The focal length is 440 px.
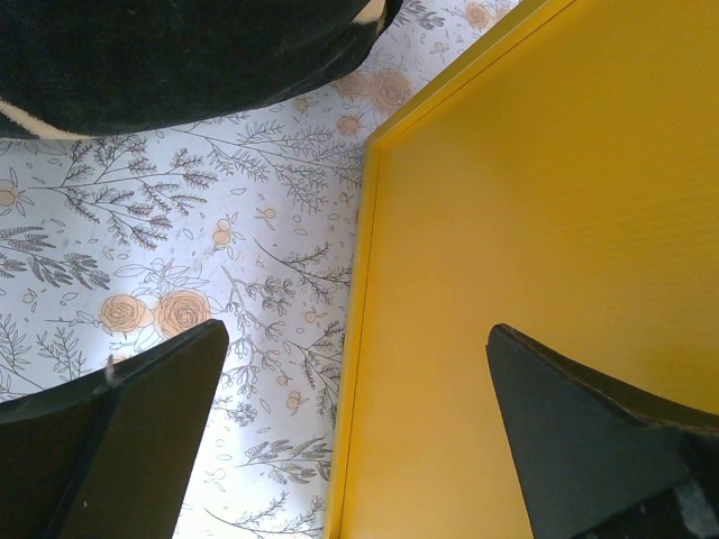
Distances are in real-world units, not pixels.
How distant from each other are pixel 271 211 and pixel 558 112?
23.0cm

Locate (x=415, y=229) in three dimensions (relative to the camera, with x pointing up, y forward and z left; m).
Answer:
(0.030, 0.284, -0.034)

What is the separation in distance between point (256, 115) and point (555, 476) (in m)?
0.332

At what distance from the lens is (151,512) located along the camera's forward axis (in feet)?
0.323

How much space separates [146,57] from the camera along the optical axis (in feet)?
0.606

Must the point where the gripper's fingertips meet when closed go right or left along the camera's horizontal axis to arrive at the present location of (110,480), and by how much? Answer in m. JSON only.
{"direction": "left", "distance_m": 0.045}

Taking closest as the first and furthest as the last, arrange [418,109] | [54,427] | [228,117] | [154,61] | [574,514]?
[54,427] → [574,514] → [154,61] → [418,109] → [228,117]

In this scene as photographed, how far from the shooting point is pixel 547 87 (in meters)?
0.187

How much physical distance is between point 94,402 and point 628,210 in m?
0.157

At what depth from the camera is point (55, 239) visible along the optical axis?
0.291 metres

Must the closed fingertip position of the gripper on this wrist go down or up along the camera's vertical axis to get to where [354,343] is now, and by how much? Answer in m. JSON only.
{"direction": "down", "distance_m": 0.033}

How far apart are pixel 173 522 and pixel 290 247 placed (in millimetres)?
256

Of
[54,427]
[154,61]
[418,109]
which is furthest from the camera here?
[418,109]

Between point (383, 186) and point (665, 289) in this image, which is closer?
point (665, 289)

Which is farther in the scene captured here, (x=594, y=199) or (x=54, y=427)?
(x=594, y=199)

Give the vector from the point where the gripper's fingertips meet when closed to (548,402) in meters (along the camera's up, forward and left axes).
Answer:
(-0.011, -0.047, -0.047)

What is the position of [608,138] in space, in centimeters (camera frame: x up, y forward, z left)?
(4.9, 15.4, -8.7)

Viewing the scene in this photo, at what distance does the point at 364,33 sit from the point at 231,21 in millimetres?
140

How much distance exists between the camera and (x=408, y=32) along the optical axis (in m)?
0.408

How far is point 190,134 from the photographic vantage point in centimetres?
32.9

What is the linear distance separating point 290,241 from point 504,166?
0.641ft

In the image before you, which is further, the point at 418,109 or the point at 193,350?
the point at 418,109

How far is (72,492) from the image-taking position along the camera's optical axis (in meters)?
0.072

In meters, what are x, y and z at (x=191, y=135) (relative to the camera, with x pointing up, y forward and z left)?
(0.107, 0.329, 0.130)

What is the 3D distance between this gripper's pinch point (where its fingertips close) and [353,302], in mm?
200

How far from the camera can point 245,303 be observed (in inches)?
13.25

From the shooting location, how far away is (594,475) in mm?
82
